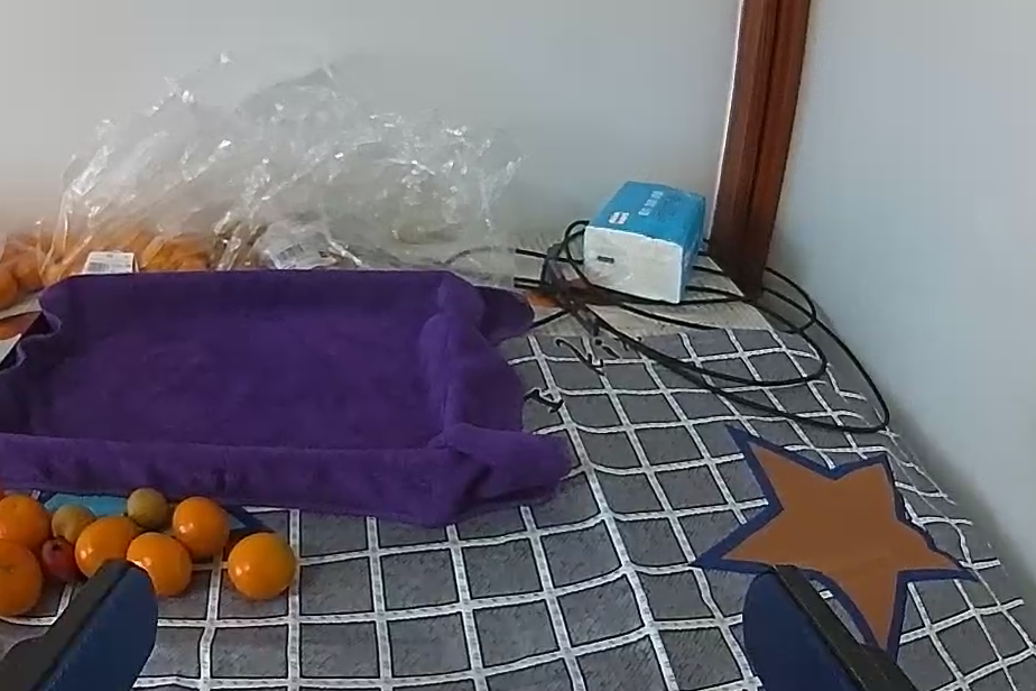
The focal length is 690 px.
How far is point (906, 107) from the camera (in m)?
0.447
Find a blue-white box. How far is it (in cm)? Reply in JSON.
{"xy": [639, 246], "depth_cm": 55.5}
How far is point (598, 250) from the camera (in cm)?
57.5
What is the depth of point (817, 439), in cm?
43.0
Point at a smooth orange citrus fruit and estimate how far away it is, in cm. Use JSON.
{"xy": [3, 569], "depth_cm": 28.7}
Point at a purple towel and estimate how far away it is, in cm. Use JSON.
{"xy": [271, 387], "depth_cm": 45.8}
